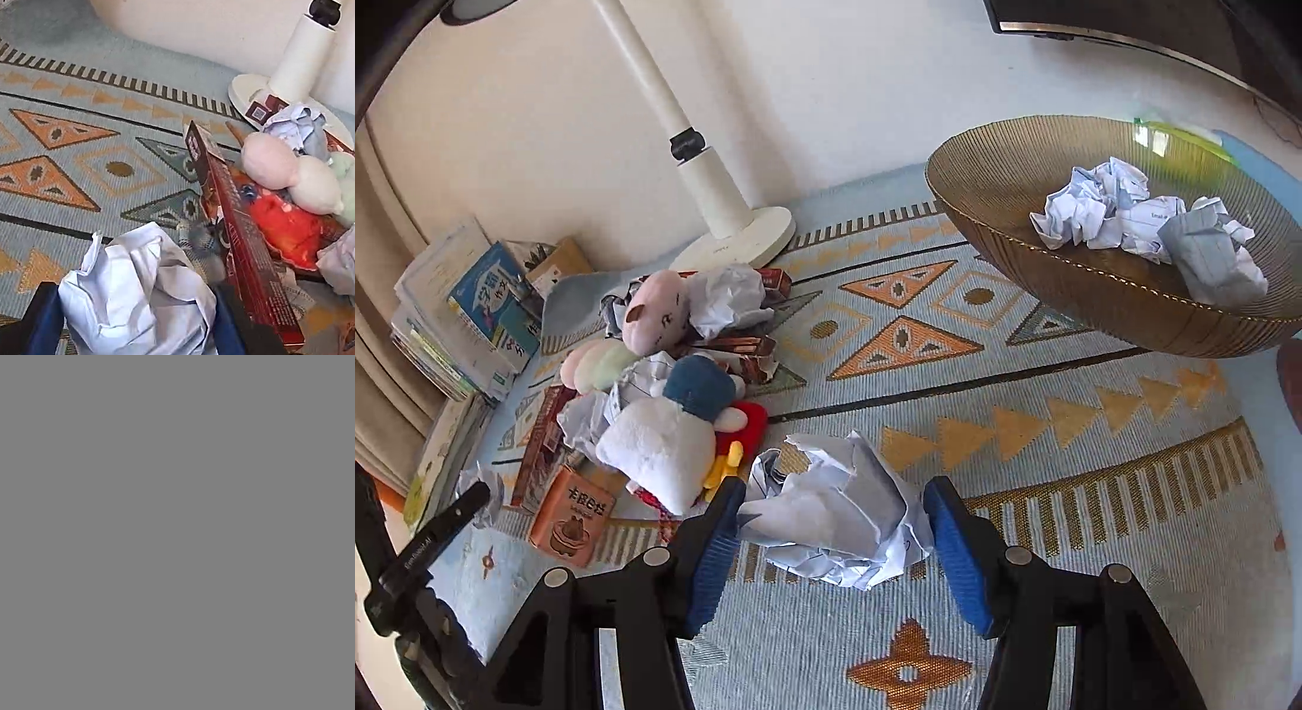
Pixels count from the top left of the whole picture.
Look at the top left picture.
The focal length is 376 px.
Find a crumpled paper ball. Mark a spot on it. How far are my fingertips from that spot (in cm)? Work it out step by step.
Where the fingertips would meet: pixel (133, 292), depth ≈ 13.1 cm
Crumpled paper ball: pixel (141, 318), depth ≈ 9.7 cm
Ahead = object depth − fingertip depth = 9.7 − 13.1 = -3.4 cm
Right of the fingertips ≈ 0.2 cm
Down from the fingertips ≈ -0.2 cm
Straight-line distance = √(ahead² + right² + down²) = √((-3.4)² + 0.2² + (-0.2)²) = 3.4 cm
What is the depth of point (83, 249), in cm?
19.6
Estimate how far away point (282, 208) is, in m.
0.224
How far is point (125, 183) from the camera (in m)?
0.245
